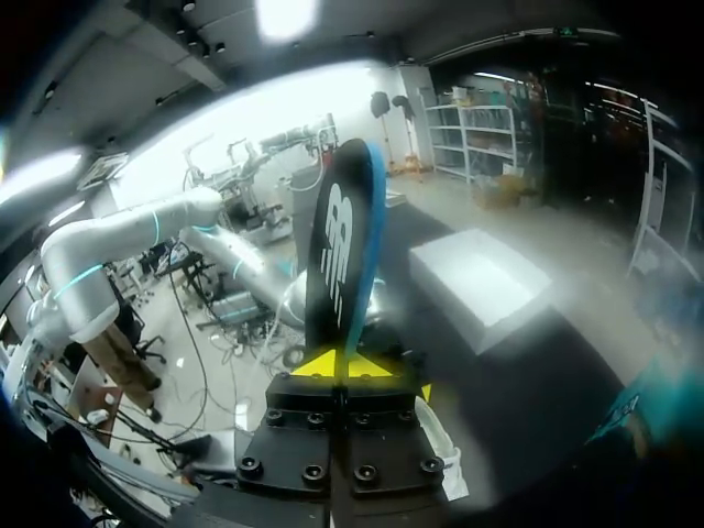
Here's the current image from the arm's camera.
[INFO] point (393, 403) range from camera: 0.072 metres
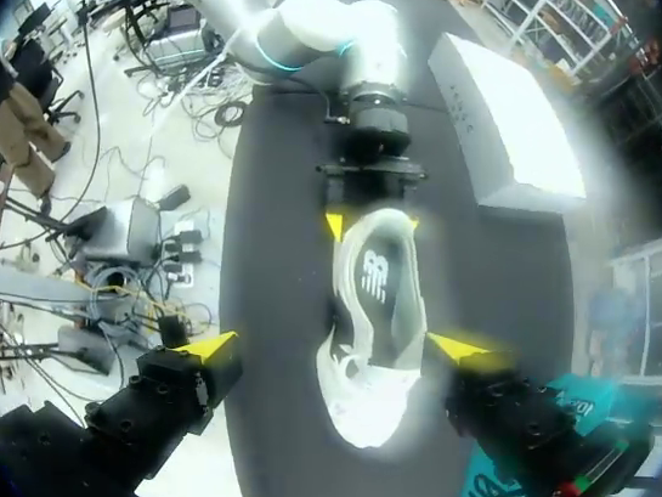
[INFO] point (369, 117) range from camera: 0.237 metres
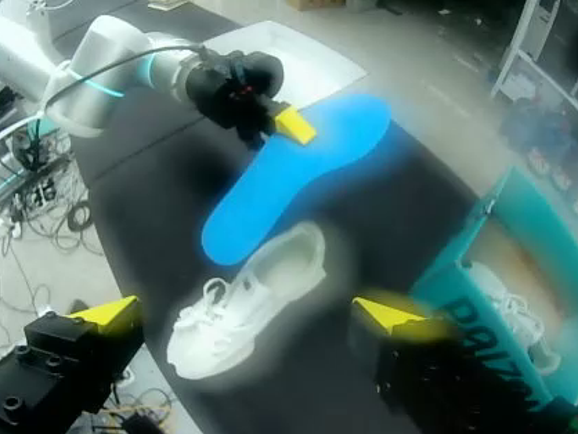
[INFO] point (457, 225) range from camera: 0.542 metres
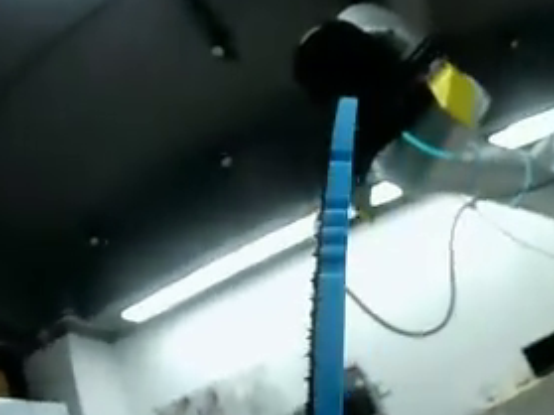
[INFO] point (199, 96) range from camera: 2.823 metres
